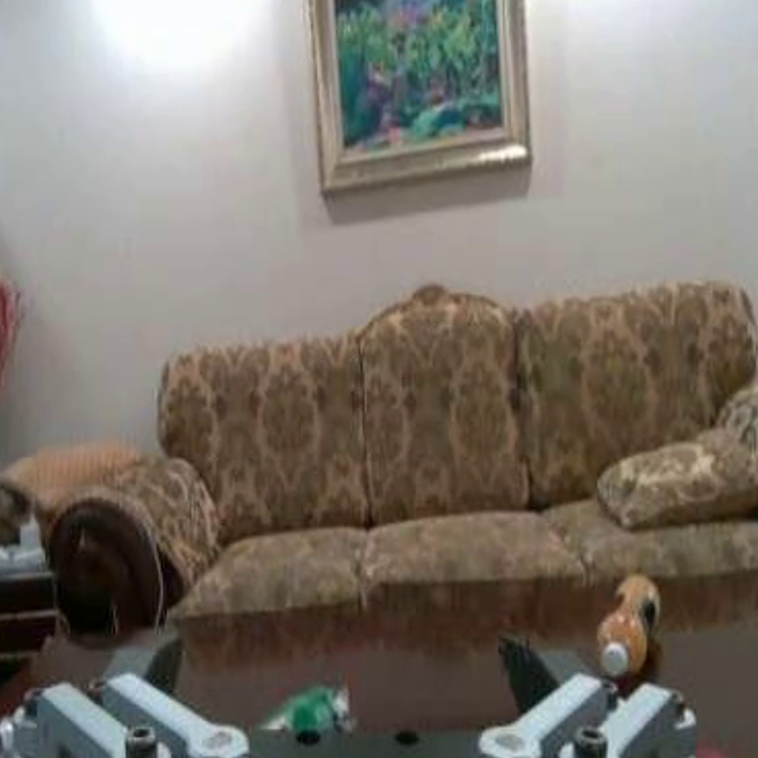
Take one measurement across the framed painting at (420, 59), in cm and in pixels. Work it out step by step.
Actual size ~ 78.1 cm
Endpoints: (315, 67), (524, 52)
Apparent size = sqrt((524 - 315)**2 + (67 - 52)**2) = 210 px
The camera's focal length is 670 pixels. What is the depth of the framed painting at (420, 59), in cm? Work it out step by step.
Depth = focal length * actual size / apparent size = 670 * 78.1 / 210 = 249.2 cm
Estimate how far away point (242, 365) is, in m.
2.40
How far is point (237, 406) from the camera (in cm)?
238.4
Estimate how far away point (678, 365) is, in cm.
215.4
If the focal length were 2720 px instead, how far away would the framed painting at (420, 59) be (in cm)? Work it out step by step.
Depth = focal length * actual size / apparent size = 2720 * 78.1 / 210 = 1011.6 cm
